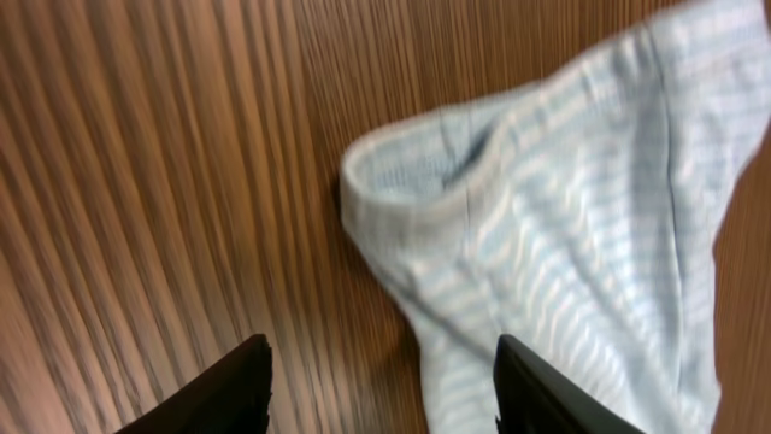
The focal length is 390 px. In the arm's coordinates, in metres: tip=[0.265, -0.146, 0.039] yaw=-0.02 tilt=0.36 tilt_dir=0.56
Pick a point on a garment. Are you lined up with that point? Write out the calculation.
Garment: pixel (536, 198)
Where the gripper would land: (340, 273)
Offset right in the image ≈ 0.081 m
Offset up in the image ≈ 0.025 m
Image right, in the arm's axes = (cos(yaw), sin(yaw)) = (cos(-0.02), sin(-0.02)) = (1.000, -0.020)
Image up, in the arm's axes = (-sin(yaw), cos(yaw)) = (0.020, 1.000)
Move = offset right * image right + offset up * image up = 0.081 * (1.000, -0.020) + 0.025 * (0.020, 1.000) = (0.082, 0.023) m
Goal = tip + move = (0.265, -0.146) + (0.082, 0.023) = (0.347, -0.123) m
Distance to move = sqrt(0.082^2 + 0.023^2) = 0.085 m
Lined up (within 0.02 m)? 0.085 >= 0.02, so no
